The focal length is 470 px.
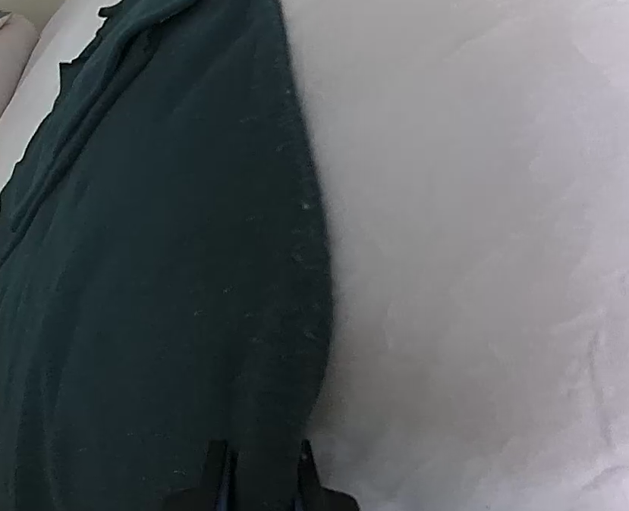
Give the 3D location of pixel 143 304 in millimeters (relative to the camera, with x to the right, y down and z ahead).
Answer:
(-69, 18, 181)

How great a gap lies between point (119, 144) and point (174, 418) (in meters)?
0.191

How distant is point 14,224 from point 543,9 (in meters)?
0.464

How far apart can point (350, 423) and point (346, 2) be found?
0.161 meters

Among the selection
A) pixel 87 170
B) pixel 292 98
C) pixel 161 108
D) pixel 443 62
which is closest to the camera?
pixel 443 62

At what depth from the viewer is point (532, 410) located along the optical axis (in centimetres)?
8.6

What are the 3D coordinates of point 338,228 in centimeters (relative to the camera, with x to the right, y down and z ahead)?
(0.7, -0.8, 13.4)

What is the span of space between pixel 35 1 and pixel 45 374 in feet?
8.366

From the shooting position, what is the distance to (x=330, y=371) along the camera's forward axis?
0.390ft

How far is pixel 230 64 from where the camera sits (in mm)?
207

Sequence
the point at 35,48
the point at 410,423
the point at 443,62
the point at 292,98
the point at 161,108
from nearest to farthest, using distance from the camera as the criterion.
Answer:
the point at 410,423 → the point at 443,62 → the point at 292,98 → the point at 161,108 → the point at 35,48

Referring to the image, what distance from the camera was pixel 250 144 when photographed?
0.172 m

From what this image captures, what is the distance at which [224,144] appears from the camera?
0.183 metres

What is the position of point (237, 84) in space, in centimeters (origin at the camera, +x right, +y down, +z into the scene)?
(-3.1, -7.6, 19.5)

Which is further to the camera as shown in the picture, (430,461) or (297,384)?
(297,384)

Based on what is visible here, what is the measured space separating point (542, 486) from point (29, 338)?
11.50 inches

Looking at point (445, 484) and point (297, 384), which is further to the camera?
point (297, 384)

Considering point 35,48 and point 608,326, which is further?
point 35,48

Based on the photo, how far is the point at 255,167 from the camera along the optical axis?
16.5 cm

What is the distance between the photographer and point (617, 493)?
7.1cm

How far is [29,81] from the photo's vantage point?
93.2cm

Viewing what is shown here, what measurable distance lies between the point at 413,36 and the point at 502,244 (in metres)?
0.082

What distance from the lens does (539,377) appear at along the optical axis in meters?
0.087
